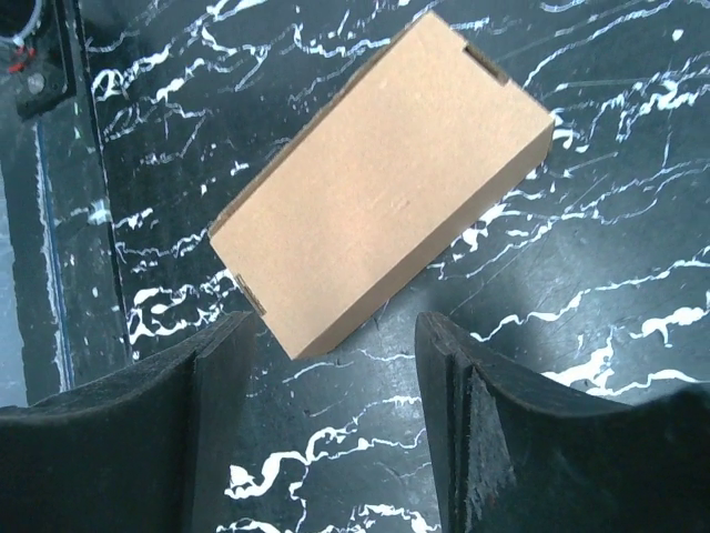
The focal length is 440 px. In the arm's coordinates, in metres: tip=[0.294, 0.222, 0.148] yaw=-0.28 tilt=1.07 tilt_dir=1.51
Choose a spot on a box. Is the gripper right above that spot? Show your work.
Box: at (429, 133)
Going straight down, the gripper lands at: (413, 327)
Offset right in the picture ≈ 0.023 m
Offset up in the picture ≈ 0.097 m
Picture right, in the arm's axes = (cos(yaw), sin(yaw)) = (cos(-0.28), sin(-0.28)) = (0.961, -0.276)
Picture up, in the arm's axes = (-sin(yaw), cos(yaw)) = (0.276, 0.961)
Move = offset right × picture right + offset up × picture up = 0.023 × (0.961, -0.276) + 0.097 × (0.276, 0.961) = (0.049, 0.087) m
New position = tip + move = (0.294, 0.222) + (0.049, 0.087) = (0.343, 0.309) m
Distance to move = √(0.049² + 0.087²) = 0.100 m
Lined up (within 0.02 m)? 0.100 ≥ 0.02, so no
